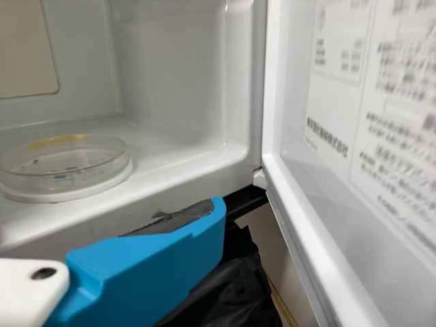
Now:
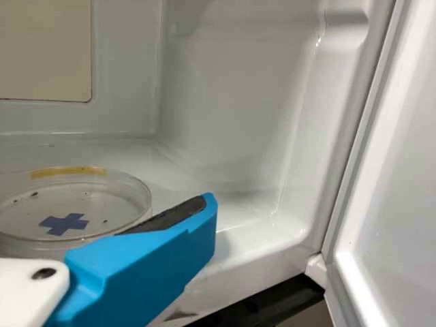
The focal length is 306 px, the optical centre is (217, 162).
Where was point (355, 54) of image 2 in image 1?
[250, 10]
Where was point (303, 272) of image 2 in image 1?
[251, 183]
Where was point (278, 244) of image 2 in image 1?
[226, 162]
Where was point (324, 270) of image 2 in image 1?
[263, 176]
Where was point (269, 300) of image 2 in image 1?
[227, 205]
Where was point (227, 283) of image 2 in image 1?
[191, 192]
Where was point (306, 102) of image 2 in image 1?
[228, 54]
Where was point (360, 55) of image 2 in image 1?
[253, 10]
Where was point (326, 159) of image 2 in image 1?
[248, 92]
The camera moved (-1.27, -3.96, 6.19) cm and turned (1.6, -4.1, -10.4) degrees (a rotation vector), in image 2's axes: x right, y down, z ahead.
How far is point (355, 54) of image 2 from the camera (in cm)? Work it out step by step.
In image 1: (250, 10)
Lens distortion: small
With the camera's turn undone = (250, 10) rotated by (-1.6, 4.1, 10.4) degrees = (298, 29)
Disparity in x = 298 − 355 = -57 px
Pixels from centre = 298 − 217 = 81 px
Depth = (focal length × move right − pixels from centre × move ahead) / disparity = (306 × (-1.27) − 81 × 6.19) / (-57) = (-388.62 − 501.39) / (-57) = -890.01 / (-57) = 15.6 cm
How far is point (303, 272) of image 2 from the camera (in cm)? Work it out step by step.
In image 1: (251, 183)
Lens distortion: small
With the camera's turn undone = (251, 183) rotated by (-1.6, 4.1, 10.4) degrees = (268, 200)
Disparity in y = 200 − 272 = -72 px
Pixels from centre = 200 − 162 = 38 px
Depth = (focal length × move down − pixels from centre × move ahead) / disparity = (306 × (-3.96) − 38 × 6.19) / (-72) = (-1211.76 − 235.22) / (-72) = -1446.98 / (-72) = 20.1 cm
